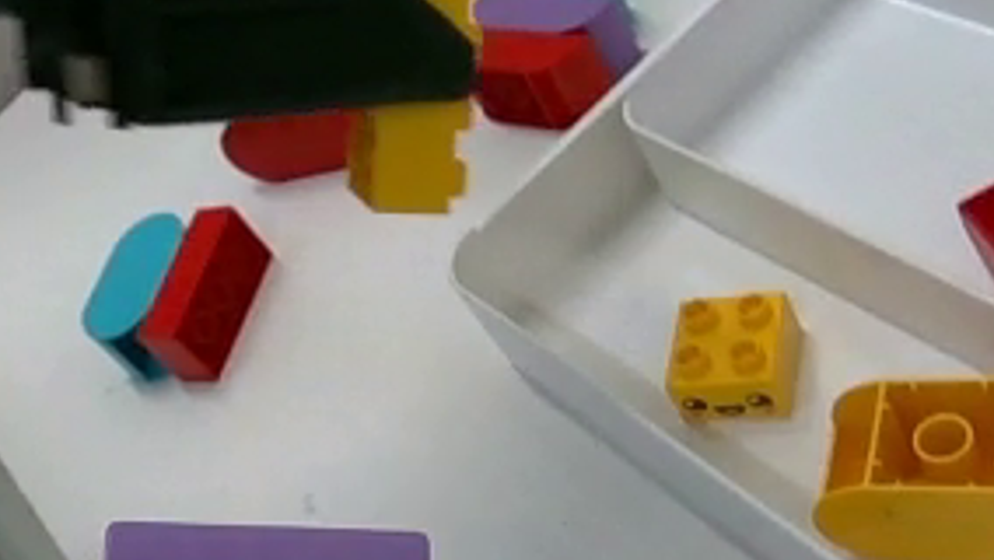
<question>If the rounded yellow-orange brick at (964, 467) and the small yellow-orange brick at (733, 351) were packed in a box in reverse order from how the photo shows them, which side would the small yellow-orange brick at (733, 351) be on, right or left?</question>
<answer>right</answer>
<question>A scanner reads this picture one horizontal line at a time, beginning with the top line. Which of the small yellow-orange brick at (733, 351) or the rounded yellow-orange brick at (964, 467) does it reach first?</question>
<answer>the small yellow-orange brick</answer>
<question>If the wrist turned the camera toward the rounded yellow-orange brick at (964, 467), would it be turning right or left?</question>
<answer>right</answer>
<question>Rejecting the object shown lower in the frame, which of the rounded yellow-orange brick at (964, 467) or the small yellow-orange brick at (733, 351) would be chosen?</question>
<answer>the small yellow-orange brick</answer>
